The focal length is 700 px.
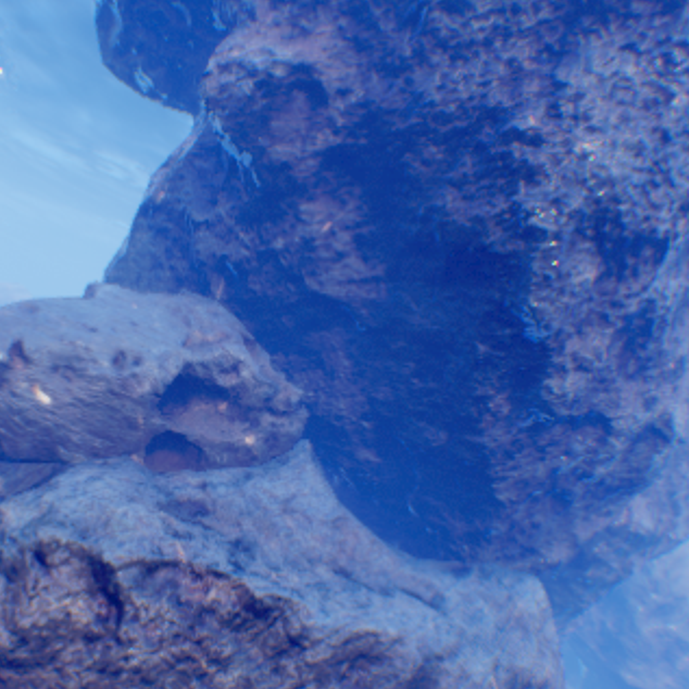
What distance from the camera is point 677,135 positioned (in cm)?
683

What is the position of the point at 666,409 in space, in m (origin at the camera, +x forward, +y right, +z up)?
(8.40, 3.42, -0.76)

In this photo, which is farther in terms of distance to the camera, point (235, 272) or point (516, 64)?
point (235, 272)

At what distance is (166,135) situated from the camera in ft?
85.9

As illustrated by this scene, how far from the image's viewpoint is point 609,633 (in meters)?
14.7

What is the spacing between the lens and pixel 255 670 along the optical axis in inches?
203

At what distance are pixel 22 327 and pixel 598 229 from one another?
5556 mm

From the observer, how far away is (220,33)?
29.0 feet

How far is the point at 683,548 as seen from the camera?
48.1 ft

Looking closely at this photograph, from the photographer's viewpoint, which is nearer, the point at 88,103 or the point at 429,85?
the point at 429,85

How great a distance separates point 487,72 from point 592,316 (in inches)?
97.6

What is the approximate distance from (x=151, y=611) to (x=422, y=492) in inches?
185

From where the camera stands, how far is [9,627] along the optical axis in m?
4.64

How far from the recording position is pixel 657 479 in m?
11.0

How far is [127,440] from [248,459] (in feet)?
4.77

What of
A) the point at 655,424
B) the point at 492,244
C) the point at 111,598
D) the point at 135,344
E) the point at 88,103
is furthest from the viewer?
the point at 88,103

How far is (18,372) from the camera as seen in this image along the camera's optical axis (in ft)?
21.6

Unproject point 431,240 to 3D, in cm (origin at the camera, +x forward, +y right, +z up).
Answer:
(729, 79, 101)

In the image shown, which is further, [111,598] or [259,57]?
[259,57]

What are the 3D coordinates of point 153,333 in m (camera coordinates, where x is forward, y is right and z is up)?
(7.46, -2.14, 0.11)

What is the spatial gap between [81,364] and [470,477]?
452cm

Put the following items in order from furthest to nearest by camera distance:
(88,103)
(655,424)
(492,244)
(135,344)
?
1. (88,103)
2. (655,424)
3. (135,344)
4. (492,244)

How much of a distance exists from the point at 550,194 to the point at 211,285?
4072 millimetres
